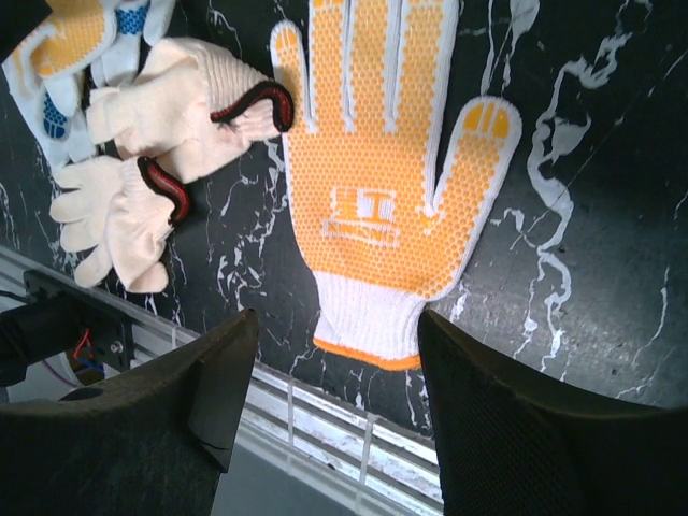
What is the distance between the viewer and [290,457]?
14.08 inches

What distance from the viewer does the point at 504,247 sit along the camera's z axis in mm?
226

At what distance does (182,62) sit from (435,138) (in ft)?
0.585

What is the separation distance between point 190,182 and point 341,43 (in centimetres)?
16.8

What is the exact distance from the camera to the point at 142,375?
84 mm

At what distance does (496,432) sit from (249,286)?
0.277 meters

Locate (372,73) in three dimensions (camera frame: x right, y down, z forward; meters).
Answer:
(0.015, -0.104, 0.230)

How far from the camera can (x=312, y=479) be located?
1.154ft

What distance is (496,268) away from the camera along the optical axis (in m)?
0.231

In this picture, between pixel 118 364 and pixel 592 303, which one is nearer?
pixel 592 303

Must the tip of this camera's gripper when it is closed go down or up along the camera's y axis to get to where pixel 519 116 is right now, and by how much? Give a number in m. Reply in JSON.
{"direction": "up", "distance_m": 0.090}

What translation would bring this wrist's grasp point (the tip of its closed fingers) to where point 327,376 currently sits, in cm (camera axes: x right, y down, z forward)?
(-1.1, 6.6, 16.6)

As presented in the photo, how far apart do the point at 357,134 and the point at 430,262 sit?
86 millimetres

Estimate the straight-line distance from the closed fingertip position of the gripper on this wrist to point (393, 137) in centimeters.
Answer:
12.7

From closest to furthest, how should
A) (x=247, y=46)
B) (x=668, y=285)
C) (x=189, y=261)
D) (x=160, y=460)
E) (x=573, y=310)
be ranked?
(x=160, y=460)
(x=668, y=285)
(x=573, y=310)
(x=247, y=46)
(x=189, y=261)

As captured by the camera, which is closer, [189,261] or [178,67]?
[178,67]

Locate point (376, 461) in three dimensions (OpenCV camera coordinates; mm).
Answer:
(24, 148, 312)

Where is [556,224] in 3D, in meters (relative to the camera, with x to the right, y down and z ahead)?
(0.106, -0.019, 0.210)

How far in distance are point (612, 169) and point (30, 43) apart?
1.291 ft

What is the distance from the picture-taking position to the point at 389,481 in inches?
12.23

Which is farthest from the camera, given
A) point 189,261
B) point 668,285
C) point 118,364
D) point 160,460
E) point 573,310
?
point 118,364

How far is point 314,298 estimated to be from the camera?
302mm

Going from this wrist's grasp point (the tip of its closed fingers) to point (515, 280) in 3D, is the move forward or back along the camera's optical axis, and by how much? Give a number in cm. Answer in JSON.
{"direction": "forward", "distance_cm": 7.8}

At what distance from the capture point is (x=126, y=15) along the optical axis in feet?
0.978

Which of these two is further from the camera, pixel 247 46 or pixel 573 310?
pixel 247 46

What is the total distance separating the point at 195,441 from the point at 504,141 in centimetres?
19.0

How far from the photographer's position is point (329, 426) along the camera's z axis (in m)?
0.328
